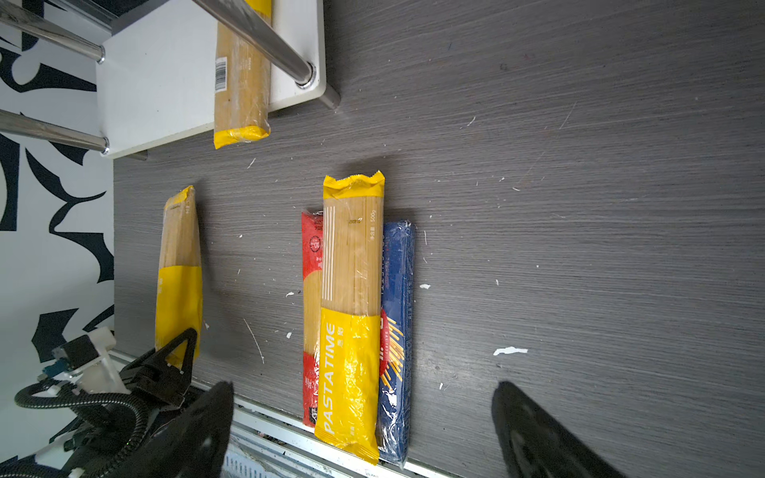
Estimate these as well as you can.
> Say whether the dark-blue spaghetti pack at x=394, y=405 is less than 12cm from the pincer tips. (Y/N)
N.
